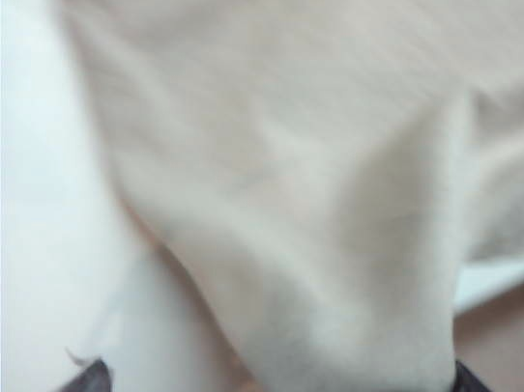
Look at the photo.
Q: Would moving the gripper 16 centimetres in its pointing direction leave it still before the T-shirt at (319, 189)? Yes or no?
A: No
